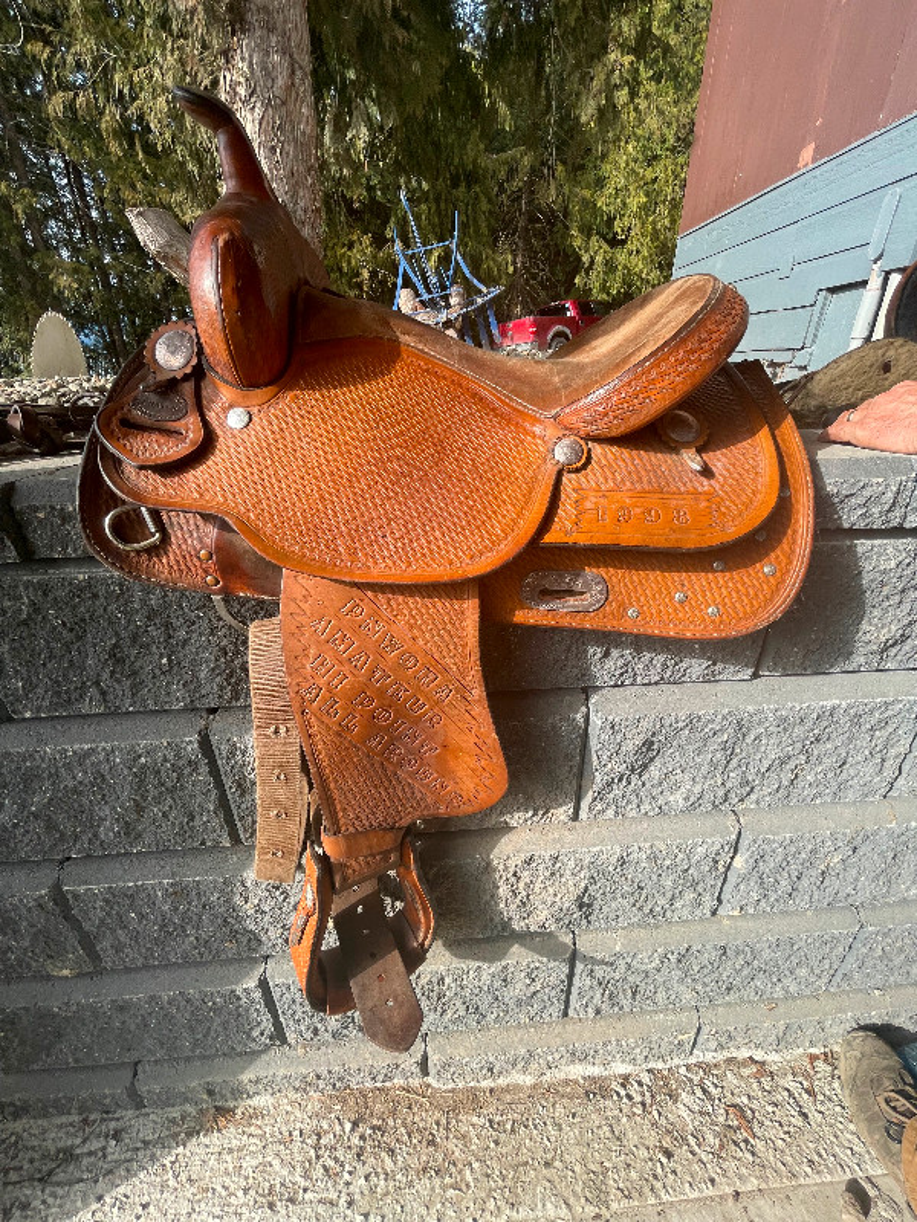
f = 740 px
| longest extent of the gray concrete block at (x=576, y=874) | 290 millimetres |
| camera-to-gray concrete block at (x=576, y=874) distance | 715 millimetres |
